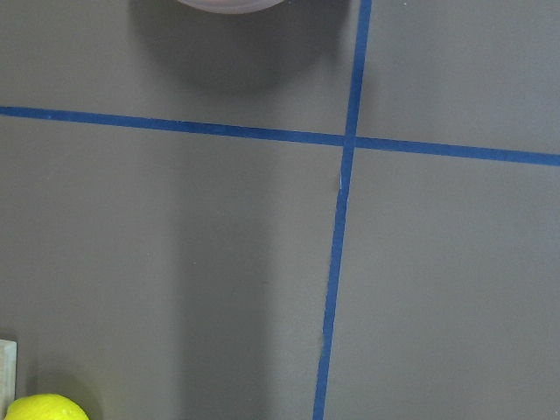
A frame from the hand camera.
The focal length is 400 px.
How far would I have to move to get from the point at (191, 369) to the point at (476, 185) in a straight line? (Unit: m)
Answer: about 0.328 metres
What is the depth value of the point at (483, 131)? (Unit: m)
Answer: about 0.369 metres
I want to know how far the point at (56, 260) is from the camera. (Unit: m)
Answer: about 0.409 metres
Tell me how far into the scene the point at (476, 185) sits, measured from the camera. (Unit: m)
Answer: about 0.372 metres
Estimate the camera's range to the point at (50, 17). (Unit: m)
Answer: about 0.394 metres
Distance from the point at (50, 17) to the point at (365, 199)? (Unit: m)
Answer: about 0.355 metres
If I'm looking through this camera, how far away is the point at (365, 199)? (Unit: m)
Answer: about 0.381 metres
